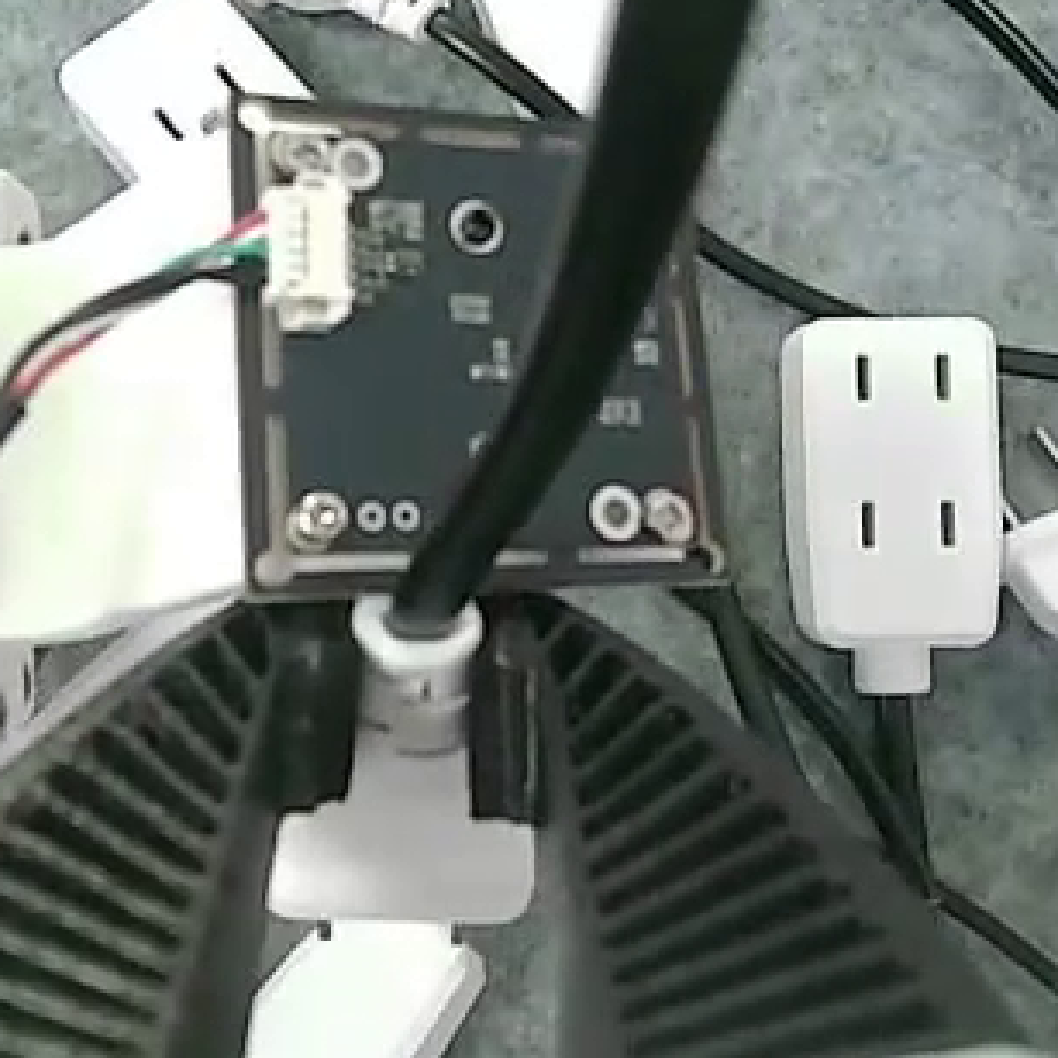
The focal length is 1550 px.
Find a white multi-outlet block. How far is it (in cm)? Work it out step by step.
Pixel: (894, 473)
Edge pixels: (892, 318), (892, 694)
Size in the image = 694 - 318 = 376 px
Physical size ≈ 5.7 cm
Depth = focal length * physical size / size in the image = 1550 * 5.7 / 376 = 23.5 cm
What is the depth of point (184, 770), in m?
0.103
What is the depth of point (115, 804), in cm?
9.7
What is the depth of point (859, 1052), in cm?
8.2
